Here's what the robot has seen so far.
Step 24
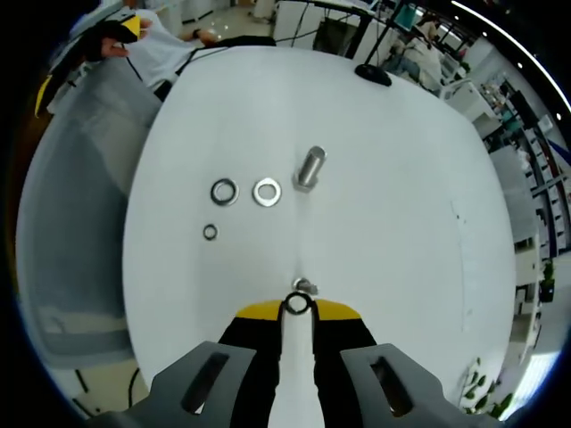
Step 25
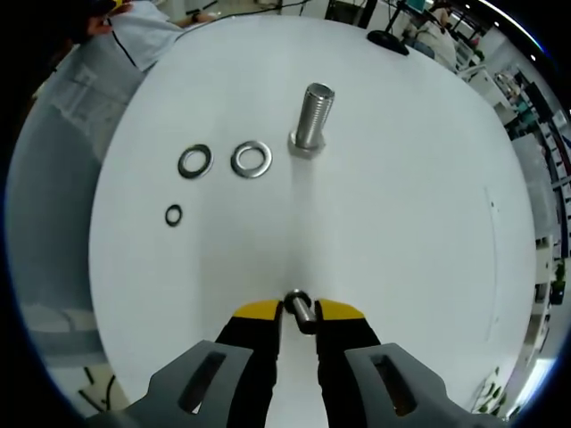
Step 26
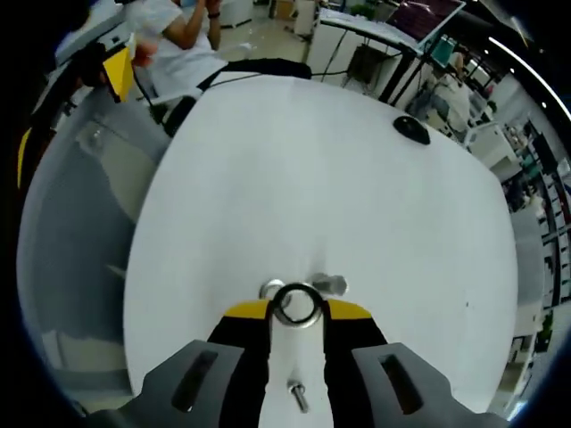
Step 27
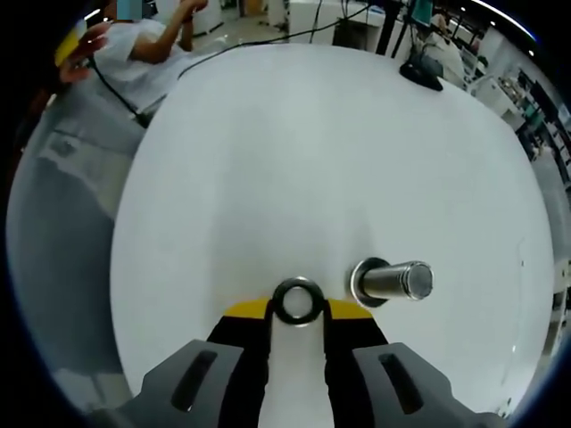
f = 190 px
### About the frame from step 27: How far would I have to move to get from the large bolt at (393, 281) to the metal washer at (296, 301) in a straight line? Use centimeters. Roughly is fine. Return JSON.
{"answer_cm": 7}

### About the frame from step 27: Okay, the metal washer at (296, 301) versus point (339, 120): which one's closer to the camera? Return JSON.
{"answer": "metal washer at (296, 301)"}

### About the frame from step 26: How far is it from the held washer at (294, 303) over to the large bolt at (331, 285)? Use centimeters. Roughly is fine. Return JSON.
{"answer_cm": 7}

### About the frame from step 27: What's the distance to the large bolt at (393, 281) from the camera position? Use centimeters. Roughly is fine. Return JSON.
{"answer_cm": 7}

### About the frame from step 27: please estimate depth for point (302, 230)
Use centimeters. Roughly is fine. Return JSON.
{"answer_cm": 14}

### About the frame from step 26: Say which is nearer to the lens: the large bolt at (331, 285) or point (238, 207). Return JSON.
{"answer": "large bolt at (331, 285)"}

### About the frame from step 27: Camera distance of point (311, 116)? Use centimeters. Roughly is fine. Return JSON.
{"answer_cm": 18}

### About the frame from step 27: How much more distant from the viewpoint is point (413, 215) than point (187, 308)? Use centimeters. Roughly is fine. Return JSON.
{"answer_cm": 3}

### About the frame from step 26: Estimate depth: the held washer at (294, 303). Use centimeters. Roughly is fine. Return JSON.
{"answer_cm": 20}

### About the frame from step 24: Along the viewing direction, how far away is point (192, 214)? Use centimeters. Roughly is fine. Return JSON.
{"answer_cm": 20}

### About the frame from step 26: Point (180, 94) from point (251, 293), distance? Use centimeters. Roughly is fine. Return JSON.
{"answer_cm": 65}

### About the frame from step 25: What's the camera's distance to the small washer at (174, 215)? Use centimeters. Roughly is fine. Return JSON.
{"answer_cm": 14}

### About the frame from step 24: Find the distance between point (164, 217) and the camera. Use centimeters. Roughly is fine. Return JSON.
{"answer_cm": 20}

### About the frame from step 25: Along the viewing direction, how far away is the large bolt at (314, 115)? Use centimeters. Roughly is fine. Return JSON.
{"answer_cm": 11}

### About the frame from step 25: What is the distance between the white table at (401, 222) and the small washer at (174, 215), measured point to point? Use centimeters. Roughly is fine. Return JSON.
{"answer_cm": 20}

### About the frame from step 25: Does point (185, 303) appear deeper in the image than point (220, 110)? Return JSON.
{"answer": false}

